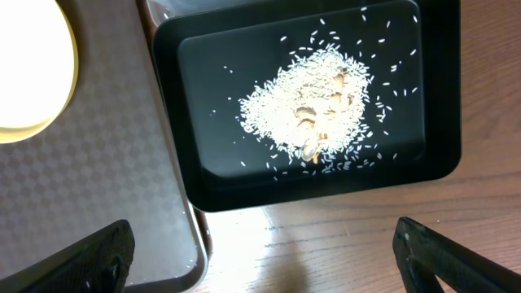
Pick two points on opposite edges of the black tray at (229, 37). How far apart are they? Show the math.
Actual size ~ 28.1 cm
Edge pixels: (169, 117), (459, 75)
Size in pixels = sqrt((459 - 169)**2 + (117 - 75)**2) = 293 px
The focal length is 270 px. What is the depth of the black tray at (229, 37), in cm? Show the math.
Depth = focal length * actual size / size in pixels = 270 * 28.1 / 293 = 25.9 cm
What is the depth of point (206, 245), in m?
0.32
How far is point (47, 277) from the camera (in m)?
0.06
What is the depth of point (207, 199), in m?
0.29
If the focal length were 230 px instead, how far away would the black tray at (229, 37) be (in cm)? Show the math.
Depth = focal length * actual size / size in pixels = 230 * 28.1 / 293 = 22.1 cm
